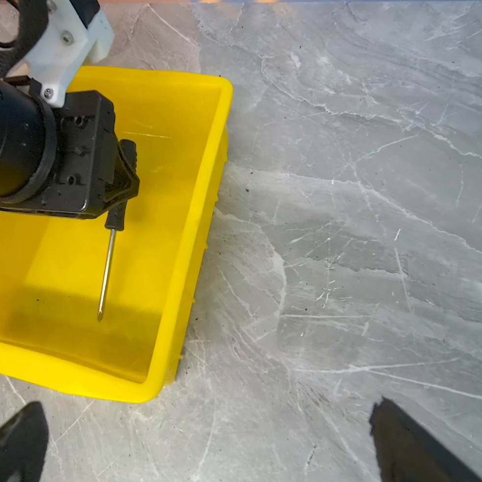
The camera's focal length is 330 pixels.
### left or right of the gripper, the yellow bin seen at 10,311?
left

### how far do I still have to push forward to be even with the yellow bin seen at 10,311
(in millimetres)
170

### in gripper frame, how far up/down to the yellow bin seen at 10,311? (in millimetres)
105 down

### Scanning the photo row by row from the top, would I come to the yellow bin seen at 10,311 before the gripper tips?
yes

